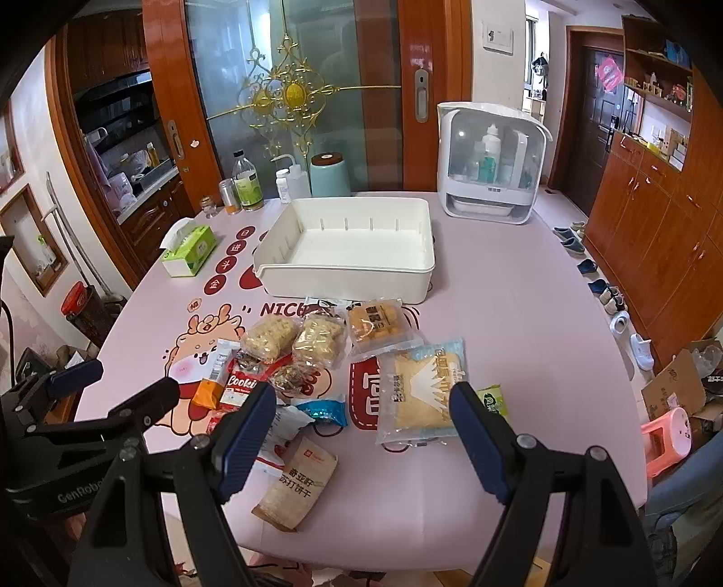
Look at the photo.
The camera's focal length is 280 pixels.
The spot at column 558, row 160 or the spot at column 340, row 123, which one's closer? Answer in a sentence.
=> That's the spot at column 340, row 123.
Depth of the spot at column 393, row 312 from the viewer? Tell me briefly.
=> 411 millimetres from the camera.
Which sits further from the lens, the spot at column 540, row 264 or the spot at column 173, row 428? Answer in a sentence.
=> I'd go with the spot at column 540, row 264.
